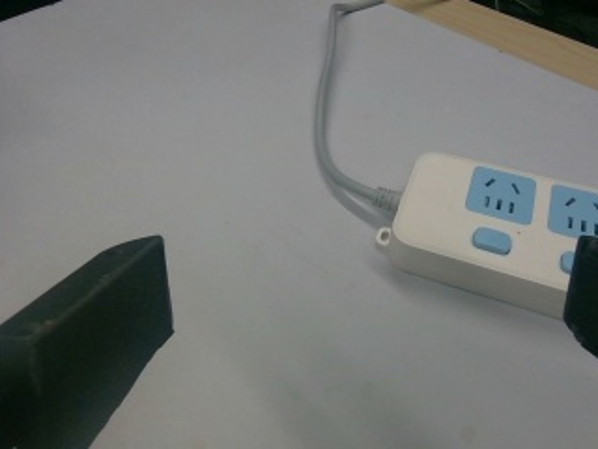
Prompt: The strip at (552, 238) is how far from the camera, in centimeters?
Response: It's about 19.3 centimeters away.

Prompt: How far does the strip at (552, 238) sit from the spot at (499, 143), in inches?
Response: Close to 4.2 inches.

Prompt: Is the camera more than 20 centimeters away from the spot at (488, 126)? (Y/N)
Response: Y.

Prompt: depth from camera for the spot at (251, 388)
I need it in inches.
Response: The camera is 7.8 inches from the spot at (251, 388).

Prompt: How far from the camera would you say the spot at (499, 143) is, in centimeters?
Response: The depth is 27.6 centimeters.

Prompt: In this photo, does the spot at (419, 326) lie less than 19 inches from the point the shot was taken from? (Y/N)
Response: Y.

